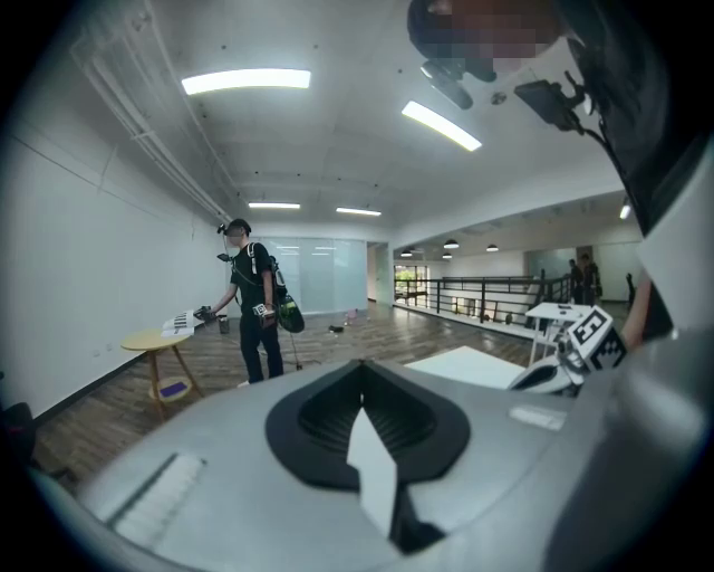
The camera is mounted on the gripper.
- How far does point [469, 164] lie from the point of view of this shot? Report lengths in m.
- About 2.7 m from the camera.
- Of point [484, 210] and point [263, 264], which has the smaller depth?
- I'd say point [263, 264].
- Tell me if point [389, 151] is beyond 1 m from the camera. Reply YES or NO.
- YES
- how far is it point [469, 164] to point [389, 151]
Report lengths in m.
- Straight line: 1.6 m.
